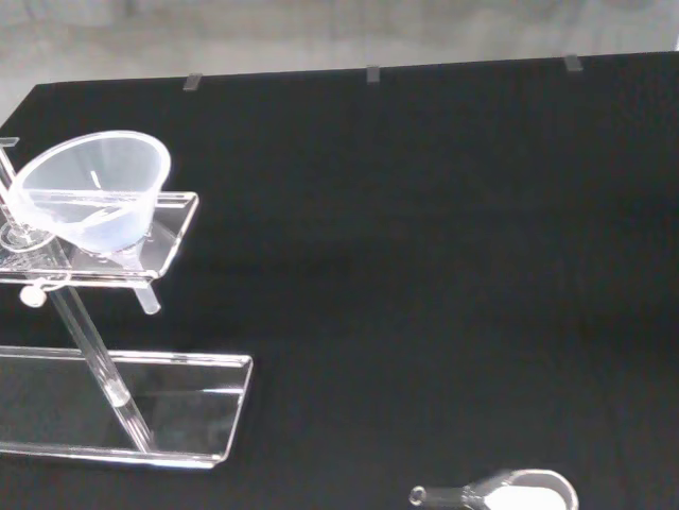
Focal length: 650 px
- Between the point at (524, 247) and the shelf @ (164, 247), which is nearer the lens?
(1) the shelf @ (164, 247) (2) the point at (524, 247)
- 1
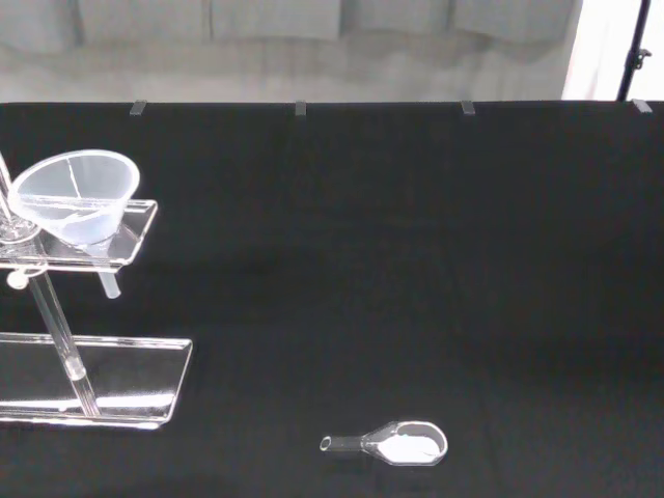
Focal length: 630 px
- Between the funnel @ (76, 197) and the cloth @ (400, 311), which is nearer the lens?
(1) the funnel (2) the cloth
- 1
